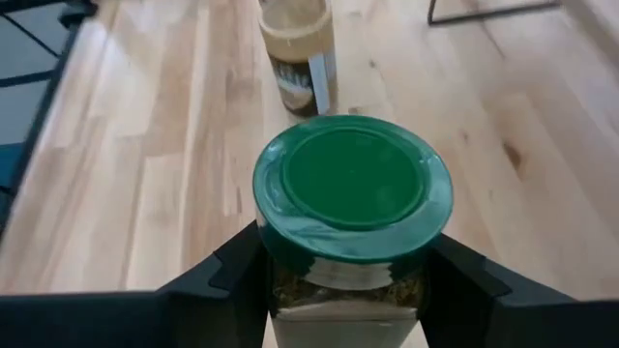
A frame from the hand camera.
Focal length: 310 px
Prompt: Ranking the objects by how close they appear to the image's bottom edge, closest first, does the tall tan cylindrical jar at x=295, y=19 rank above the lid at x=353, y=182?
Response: no

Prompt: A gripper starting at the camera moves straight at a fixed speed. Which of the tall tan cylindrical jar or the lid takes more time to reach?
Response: the tall tan cylindrical jar

